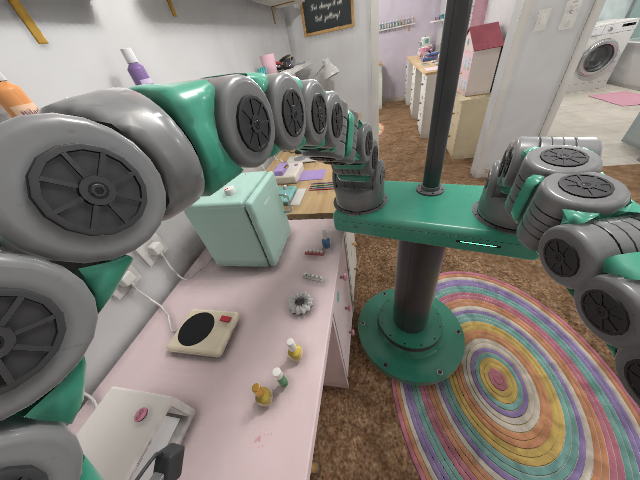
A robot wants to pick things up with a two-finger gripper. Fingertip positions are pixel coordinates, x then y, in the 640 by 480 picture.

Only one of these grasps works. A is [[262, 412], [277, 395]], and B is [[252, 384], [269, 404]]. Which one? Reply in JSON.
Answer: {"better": "B", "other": "misses"}

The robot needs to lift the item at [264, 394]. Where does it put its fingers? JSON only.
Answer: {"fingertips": [[254, 402], [269, 386]]}

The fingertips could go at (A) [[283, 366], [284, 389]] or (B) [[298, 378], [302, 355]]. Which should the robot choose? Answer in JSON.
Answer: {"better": "A", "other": "misses"}

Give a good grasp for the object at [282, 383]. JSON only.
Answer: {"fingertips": [[273, 385], [288, 371]]}

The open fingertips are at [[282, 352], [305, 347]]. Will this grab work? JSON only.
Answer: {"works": true}

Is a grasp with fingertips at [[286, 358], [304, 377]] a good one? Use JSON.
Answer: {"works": false, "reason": "misses"}

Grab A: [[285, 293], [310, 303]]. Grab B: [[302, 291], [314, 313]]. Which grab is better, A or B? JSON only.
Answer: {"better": "B", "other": "finger_hits_object"}

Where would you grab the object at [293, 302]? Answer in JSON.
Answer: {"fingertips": [[286, 303], [315, 309]]}

